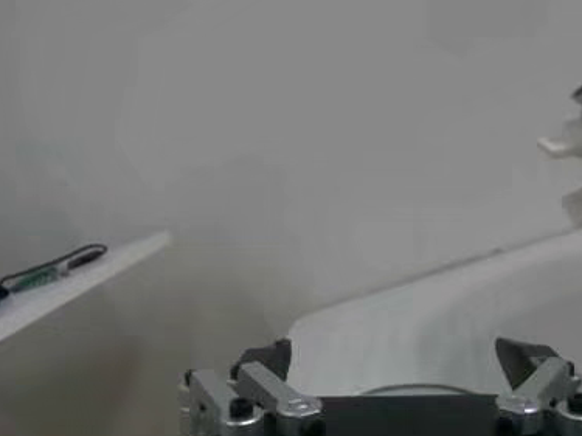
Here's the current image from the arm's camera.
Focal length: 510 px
depth to point (166,47)	776 mm
depth of point (385,47)	703 mm
point (6,435) observed depth	1045 mm
point (34,163) to point (514,143) depth separation	182 mm
direct distance point (216,96)–point (166,47)	99 mm
depth of point (216,96)	776 mm
point (45,30) camera range	813 mm
